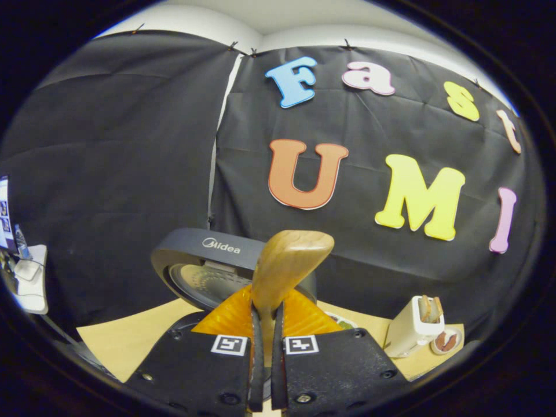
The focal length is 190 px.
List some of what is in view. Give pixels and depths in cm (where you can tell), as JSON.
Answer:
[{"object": "rice cooker", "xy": [215, 254], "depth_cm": 15.8}, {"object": "chopstick holder", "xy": [412, 327]}, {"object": "wooden spoon", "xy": [288, 263], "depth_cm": 8.5}]

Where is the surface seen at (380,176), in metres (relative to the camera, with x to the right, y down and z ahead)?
(0.391, -0.137, 0.624)

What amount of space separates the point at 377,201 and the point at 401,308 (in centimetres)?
54.3

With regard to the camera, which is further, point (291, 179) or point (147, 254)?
point (147, 254)

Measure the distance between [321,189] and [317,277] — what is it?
1.344 feet

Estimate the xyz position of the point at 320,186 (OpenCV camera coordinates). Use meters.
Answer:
(0.168, -0.097, 0.715)

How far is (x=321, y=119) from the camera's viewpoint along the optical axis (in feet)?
2.256

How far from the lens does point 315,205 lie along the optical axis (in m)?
0.725

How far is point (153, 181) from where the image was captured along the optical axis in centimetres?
79.9

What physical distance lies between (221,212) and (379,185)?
729 millimetres

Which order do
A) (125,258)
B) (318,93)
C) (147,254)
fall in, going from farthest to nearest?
(147,254), (125,258), (318,93)

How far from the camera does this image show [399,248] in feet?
1.926

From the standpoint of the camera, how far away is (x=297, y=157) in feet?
2.406

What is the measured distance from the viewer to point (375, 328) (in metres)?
0.461

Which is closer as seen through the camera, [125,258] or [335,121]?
[335,121]

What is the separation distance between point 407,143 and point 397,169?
0.138 metres

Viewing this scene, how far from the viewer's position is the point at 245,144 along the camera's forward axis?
2.631 ft

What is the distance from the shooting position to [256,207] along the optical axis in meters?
0.803
